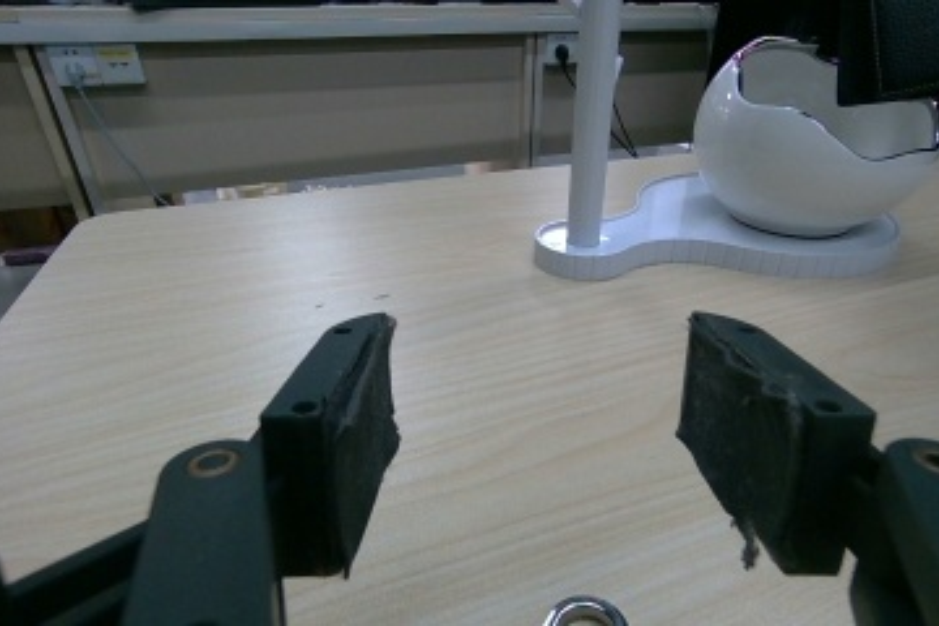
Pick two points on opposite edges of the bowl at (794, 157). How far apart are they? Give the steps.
Actual size ~ 12.5 cm
Edge pixels: (703, 101), (908, 193)
Apparent size = sqrt((908 - 703)**2 + (193 - 101)**2) = 225 px
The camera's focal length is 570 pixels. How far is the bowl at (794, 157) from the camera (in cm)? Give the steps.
Distance from the camera = focal length * actual size / apparent size = 570 * 12.5 / 225 = 31.7 cm
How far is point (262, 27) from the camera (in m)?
1.335
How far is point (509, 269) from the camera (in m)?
0.339
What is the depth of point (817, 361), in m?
0.256
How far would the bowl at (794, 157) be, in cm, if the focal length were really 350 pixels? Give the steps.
Distance from the camera = focal length * actual size / apparent size = 350 * 12.5 / 225 = 19.4 cm
